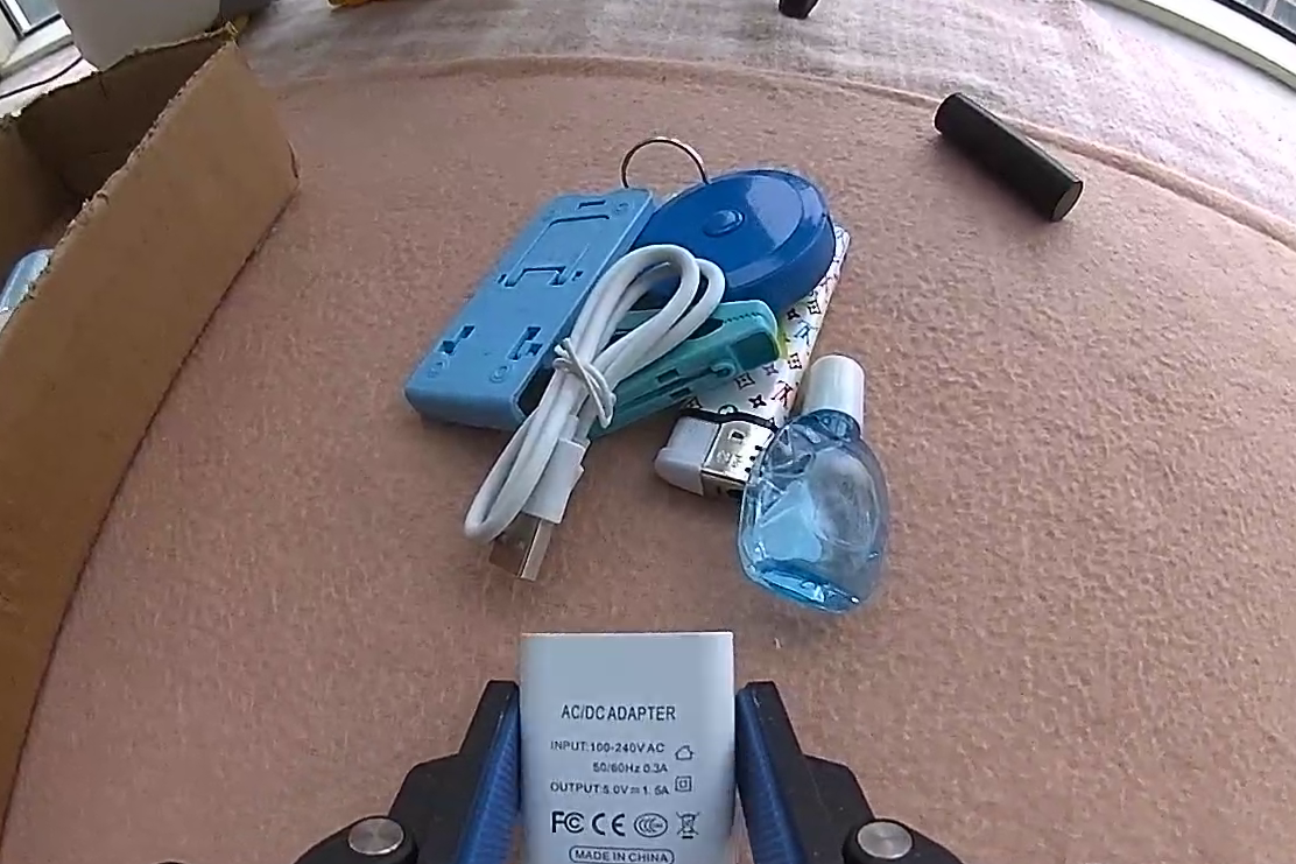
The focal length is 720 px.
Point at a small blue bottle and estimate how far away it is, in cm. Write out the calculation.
Location: (815, 503)
Endpoints: (752, 475), (886, 489)
Apparent size = √((886 - 752)² + (489 - 475)²) = 135 px
True size ≈ 2.7 cm
Distance = focal length · true size / apparent size = 720 · 2.7 / 135 = 14.4 cm
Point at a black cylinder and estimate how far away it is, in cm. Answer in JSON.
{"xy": [1016, 161], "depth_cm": 17.7}
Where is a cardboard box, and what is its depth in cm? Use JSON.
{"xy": [161, 166], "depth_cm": 14.6}
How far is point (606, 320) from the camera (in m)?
0.144
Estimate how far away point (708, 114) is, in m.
0.209
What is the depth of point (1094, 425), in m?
0.151
